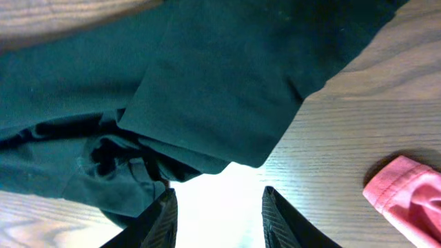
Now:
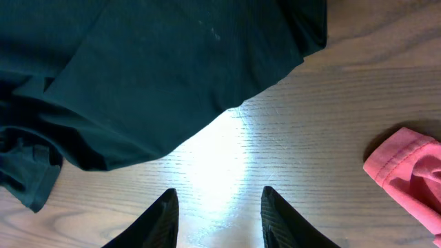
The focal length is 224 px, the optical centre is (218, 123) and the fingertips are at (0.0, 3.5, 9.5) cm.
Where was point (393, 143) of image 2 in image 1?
[392, 170]
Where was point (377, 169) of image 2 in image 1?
[376, 195]
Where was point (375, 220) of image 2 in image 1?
[376, 245]
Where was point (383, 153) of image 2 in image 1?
[382, 179]
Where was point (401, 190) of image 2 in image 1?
[400, 217]
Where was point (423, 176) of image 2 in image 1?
[421, 204]
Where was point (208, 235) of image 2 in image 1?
out of view
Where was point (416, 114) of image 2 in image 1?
[412, 143]
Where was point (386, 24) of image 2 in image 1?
[382, 60]
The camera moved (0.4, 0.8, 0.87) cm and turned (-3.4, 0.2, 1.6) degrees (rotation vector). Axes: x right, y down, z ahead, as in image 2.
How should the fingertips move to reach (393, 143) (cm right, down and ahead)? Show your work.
In image 1: (392, 170)
Lens distortion: small
With the camera's turn undone = (392, 170) rotated by (3.4, -0.2, -1.6) degrees = (390, 151)
Parallax in y = 151 − 143 = 8 px, too small to triangulate
Depth by eye ≈ 16.9 cm
Right of the camera ≈ 13.4 cm
Down from the camera ≈ 1.6 cm
Offset = (right, down, depth) − fingertips = (13.4, 1.6, 16.9) − (0.0, 3.5, 9.5) = (13.4, -1.9, 7.4) cm
Would the fingertips close on that exact spot? no
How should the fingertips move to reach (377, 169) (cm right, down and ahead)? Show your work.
In image 1: (376, 195)
Lens distortion: small
With the camera's turn undone = (376, 195) rotated by (3.4, -0.2, -1.6) degrees = (374, 176)
Parallax in y = 176 − 169 = 7 px, too small to triangulate
Depth by eye ≈ 17.6 cm
Right of the camera = (x − centre x) × depth / focal length = (377 − 218) × 17.6 / 224 = 12.5 cm
Down from the camera = (y − centre y) × depth / focal length = (169 − 123) × 17.6 / 224 = 3.6 cm
Offset = (right, down, depth) − fingertips = (12.5, 3.6, 17.6) − (0.0, 3.5, 9.5) = (12.5, 0.1, 8.1) cm
Would the fingertips close on that exact spot? no
